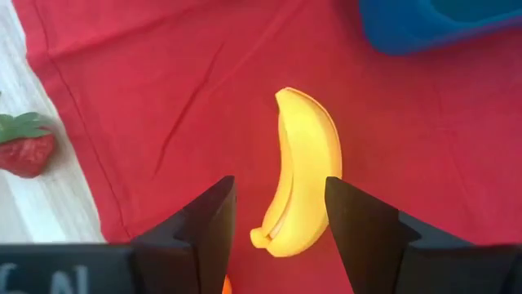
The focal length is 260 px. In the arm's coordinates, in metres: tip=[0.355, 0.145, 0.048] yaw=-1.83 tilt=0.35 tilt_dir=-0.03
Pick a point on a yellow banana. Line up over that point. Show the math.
Yellow banana: pixel (301, 172)
Where the gripper would land: (285, 179)
Offset right in the picture ≈ 0.008 m
Offset up in the picture ≈ 0.004 m
Picture right, in the arm's axes = (cos(yaw), sin(yaw)) = (cos(-1.83), sin(-1.83)) = (-0.256, -0.967)
Picture up, in the arm's axes = (-sin(yaw), cos(yaw)) = (0.967, -0.256)
Move = offset right × picture right + offset up × picture up = 0.008 × (-0.256, -0.967) + 0.004 × (0.967, -0.256) = (0.002, -0.009) m
New position = tip + move = (0.355, 0.145) + (0.002, -0.009) = (0.357, 0.136) m
Distance to move = √(0.002² + (-0.009)²) = 0.009 m
Lined up before the move (within 0.02 m)? 0.009 < 0.02, so yes
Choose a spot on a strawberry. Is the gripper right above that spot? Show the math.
Strawberry: pixel (24, 145)
Where the gripper would land: (285, 179)
Offset right in the picture ≈ -0.147 m
Offset up in the picture ≈ 0.018 m
Picture right, in the arm's axes = (cos(yaw), sin(yaw)) = (cos(-1.83), sin(-1.83)) = (-0.256, -0.967)
Picture up, in the arm's axes = (-sin(yaw), cos(yaw)) = (0.967, -0.256)
Move = offset right × picture right + offset up × picture up = -0.147 × (-0.256, -0.967) + 0.018 × (0.967, -0.256) = (0.055, 0.138) m
New position = tip + move = (0.355, 0.145) + (0.055, 0.138) = (0.410, 0.283) m
Distance to move = √(0.055² + 0.138²) = 0.149 m
Lined up (within 0.02 m)? 0.149 ≥ 0.02, so no
